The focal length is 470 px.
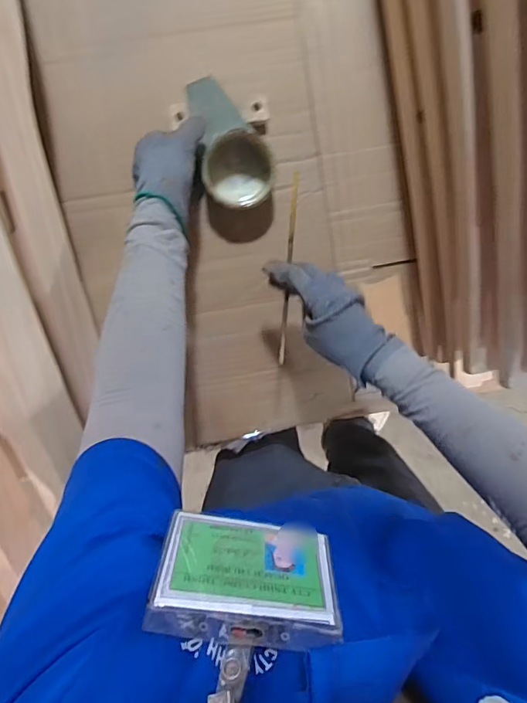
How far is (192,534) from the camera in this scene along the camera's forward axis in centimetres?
27.9

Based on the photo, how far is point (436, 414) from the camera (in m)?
0.412

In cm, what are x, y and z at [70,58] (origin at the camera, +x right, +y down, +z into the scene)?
(-22.3, -33.9, 54.1)

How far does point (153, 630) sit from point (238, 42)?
2.003 ft

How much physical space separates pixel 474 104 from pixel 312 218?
231 millimetres

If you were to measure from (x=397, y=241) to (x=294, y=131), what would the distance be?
7.26 inches

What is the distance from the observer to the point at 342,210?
0.578 m

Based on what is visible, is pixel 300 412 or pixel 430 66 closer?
pixel 430 66

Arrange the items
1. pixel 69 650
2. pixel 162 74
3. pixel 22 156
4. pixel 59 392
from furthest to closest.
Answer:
pixel 162 74, pixel 22 156, pixel 59 392, pixel 69 650

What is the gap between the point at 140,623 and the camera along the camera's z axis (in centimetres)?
22.4

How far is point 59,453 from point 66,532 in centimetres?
12.6

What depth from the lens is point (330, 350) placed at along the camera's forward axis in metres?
0.453

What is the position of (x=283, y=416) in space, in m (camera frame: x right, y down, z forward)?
(0.026, 0.087, 0.628)

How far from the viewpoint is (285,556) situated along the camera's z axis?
0.906 feet

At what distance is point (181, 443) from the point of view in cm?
37.9

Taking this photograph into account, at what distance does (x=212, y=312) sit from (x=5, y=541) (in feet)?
1.079

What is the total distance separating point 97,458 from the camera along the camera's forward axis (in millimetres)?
323

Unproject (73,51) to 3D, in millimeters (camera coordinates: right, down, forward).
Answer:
(-220, -347, 541)

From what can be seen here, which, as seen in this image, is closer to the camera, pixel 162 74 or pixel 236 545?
pixel 236 545

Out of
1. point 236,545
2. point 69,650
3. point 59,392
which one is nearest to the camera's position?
point 69,650

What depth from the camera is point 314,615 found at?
0.802 ft

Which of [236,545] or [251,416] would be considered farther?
[251,416]

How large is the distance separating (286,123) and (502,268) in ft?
1.041
